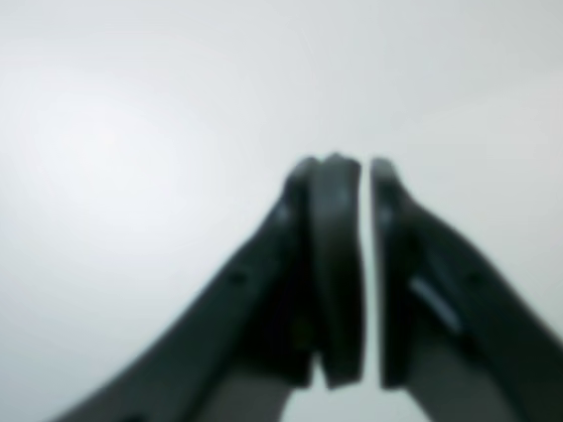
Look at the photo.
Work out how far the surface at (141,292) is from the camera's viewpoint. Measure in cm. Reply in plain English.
22.6 cm.
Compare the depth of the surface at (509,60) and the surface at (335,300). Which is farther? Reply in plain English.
The surface at (509,60) is deeper.
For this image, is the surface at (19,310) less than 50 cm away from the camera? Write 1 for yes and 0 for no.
1
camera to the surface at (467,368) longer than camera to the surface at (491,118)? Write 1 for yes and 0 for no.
0
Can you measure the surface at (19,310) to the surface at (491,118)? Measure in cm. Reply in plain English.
That's roughly 21.6 cm.
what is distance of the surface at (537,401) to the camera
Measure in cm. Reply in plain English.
I'd estimate 5.6 cm.
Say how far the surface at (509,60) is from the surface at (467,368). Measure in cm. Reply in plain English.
22.7 cm or so.
